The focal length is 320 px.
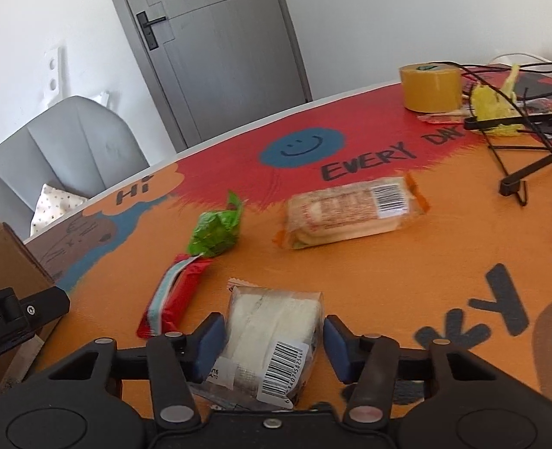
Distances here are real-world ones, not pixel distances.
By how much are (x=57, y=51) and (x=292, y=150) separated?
5.316 ft

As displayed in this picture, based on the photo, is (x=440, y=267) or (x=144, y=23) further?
(x=144, y=23)

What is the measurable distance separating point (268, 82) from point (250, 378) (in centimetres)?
179.0

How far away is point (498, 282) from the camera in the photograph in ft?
0.482

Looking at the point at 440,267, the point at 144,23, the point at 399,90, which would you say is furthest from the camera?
the point at 144,23

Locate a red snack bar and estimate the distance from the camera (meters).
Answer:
(173, 299), 0.181 meters

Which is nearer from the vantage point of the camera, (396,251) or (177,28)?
(396,251)

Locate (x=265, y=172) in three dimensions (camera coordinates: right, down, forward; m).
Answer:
(-0.010, -0.050, 0.307)

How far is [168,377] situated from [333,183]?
0.219m

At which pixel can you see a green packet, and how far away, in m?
[215,229], 0.214 m

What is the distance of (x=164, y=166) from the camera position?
40.0cm

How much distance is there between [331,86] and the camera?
1.466m

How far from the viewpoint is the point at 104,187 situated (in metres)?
0.777

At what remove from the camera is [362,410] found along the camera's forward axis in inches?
2.20

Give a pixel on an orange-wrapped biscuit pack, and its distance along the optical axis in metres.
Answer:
(349,211), 0.193 metres

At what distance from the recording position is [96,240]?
11.97 inches

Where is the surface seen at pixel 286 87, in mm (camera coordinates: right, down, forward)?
(59, -784, 1728)

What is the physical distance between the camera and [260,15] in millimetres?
1459

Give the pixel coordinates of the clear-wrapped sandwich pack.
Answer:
[269,339]

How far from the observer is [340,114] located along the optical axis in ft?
1.236

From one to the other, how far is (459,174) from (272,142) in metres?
0.208
